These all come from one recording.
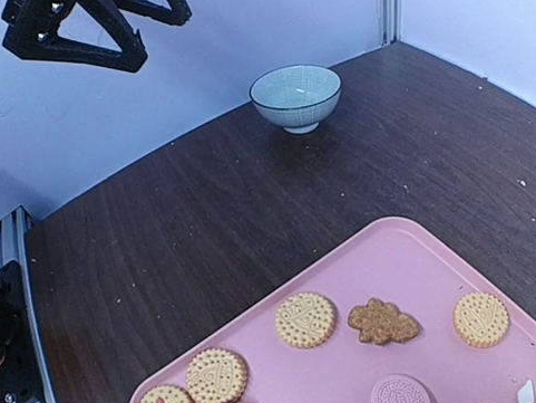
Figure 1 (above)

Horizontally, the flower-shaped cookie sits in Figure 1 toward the right.
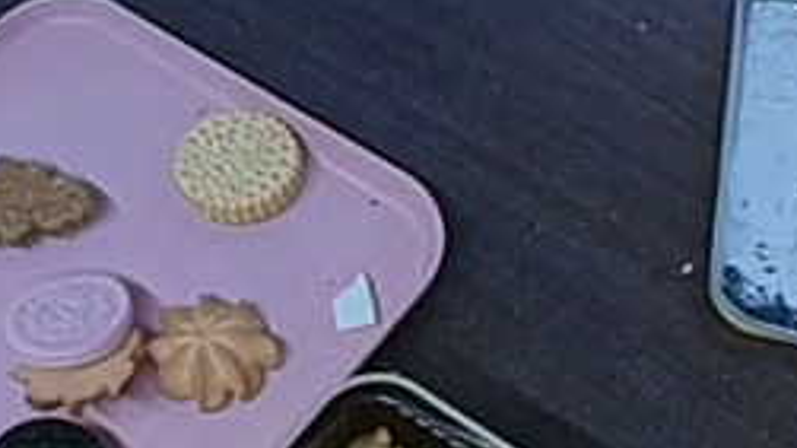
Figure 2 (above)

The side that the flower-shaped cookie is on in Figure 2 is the left.
